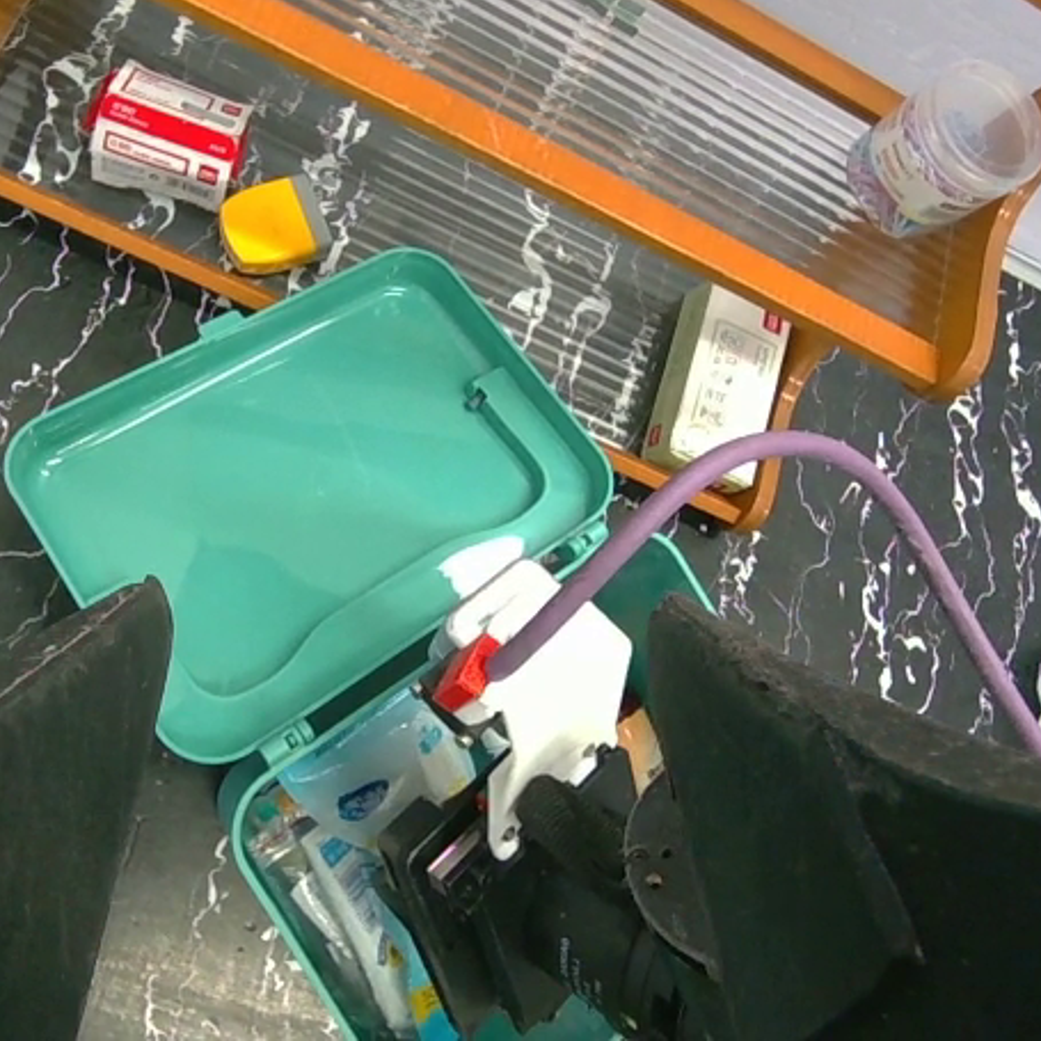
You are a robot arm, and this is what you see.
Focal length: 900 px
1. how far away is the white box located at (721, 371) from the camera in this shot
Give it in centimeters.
about 50.7 cm
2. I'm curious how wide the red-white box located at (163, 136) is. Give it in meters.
about 0.076 m
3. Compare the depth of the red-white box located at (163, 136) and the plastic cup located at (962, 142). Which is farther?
the red-white box
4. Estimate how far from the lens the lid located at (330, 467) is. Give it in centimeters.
about 39.0 cm
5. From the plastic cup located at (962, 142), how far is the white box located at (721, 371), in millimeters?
about 166 mm
